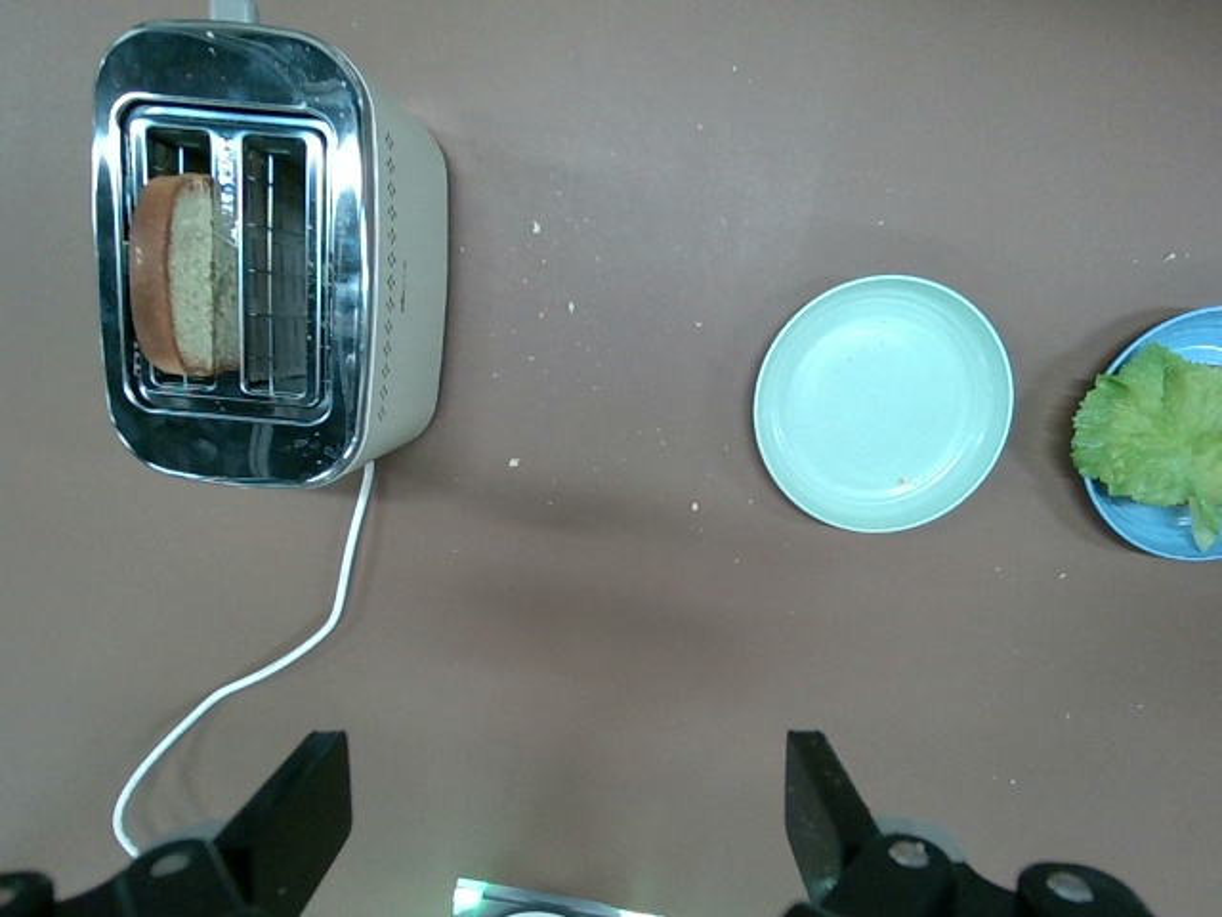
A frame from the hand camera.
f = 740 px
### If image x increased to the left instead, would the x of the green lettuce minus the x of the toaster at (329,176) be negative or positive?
Negative

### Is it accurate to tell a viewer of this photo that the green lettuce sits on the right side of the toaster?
Yes

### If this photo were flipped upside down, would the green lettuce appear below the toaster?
No

